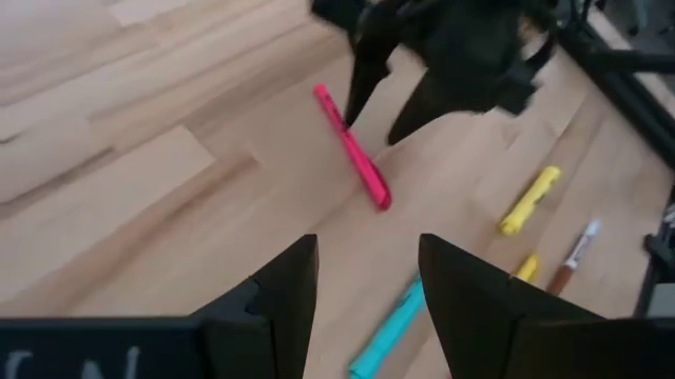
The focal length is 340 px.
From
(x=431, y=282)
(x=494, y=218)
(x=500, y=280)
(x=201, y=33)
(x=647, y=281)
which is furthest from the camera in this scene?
(x=647, y=281)

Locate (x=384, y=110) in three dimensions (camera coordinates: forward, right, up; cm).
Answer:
(35.7, 4.6, 8.6)

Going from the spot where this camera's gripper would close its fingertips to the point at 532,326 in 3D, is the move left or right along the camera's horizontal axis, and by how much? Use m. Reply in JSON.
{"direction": "right", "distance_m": 0.020}

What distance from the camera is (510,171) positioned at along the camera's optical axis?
0.399m

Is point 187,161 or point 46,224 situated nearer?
point 46,224

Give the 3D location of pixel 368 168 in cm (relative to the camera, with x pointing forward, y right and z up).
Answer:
(31.5, 2.6, 2.2)

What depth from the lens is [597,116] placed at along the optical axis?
506 millimetres

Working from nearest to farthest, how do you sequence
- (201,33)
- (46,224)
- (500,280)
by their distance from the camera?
(500,280) → (46,224) → (201,33)

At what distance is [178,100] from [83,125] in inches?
2.70

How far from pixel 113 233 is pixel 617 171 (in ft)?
1.989

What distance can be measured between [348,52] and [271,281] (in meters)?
0.336

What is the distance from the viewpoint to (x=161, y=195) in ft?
0.823

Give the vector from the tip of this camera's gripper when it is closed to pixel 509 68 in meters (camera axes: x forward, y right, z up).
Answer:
(0.074, 0.082, 0.086)

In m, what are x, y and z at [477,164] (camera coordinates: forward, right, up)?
(0.382, 0.153, 0.031)

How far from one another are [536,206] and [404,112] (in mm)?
219

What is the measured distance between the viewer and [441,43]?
20.6 cm

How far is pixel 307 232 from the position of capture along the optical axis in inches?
11.19

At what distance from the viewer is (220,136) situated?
0.282 m

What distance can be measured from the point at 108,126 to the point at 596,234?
53.1 centimetres

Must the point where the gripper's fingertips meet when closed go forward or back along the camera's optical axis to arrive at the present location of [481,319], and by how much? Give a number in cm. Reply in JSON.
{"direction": "back", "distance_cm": 4.1}

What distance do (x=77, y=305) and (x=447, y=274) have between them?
0.778 feet

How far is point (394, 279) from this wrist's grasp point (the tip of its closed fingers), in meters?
0.202

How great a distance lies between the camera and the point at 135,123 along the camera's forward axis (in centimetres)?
26.0

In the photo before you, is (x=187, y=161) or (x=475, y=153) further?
(x=475, y=153)

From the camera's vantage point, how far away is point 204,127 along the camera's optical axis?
0.914ft

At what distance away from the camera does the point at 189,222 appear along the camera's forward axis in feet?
0.828

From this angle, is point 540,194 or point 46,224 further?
point 540,194
